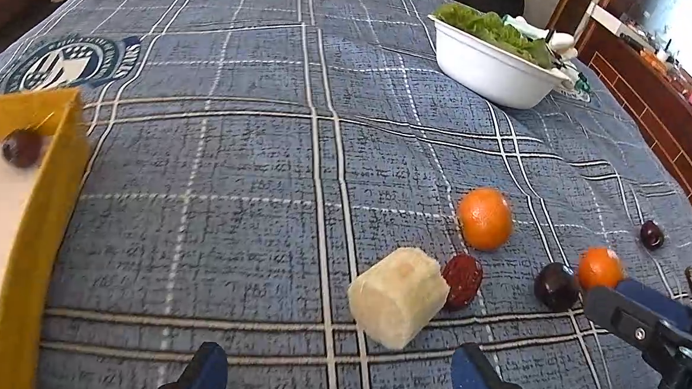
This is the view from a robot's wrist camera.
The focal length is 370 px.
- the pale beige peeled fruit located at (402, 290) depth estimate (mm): 138
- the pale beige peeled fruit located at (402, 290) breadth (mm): 42
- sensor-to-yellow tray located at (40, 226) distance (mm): 121
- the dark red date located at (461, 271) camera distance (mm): 173
